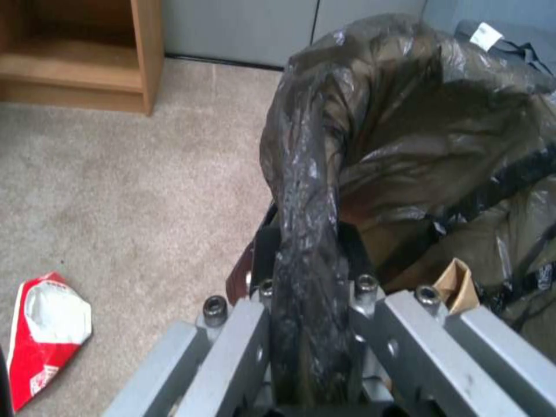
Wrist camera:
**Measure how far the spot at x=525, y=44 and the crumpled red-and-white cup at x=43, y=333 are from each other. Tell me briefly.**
Estimated: 118.4 cm.

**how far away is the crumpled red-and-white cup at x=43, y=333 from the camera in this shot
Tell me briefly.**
Depth: 46.1 cm.

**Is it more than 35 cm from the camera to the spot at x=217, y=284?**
yes

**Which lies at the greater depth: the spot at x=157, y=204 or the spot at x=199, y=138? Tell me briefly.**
Looks like the spot at x=199, y=138.

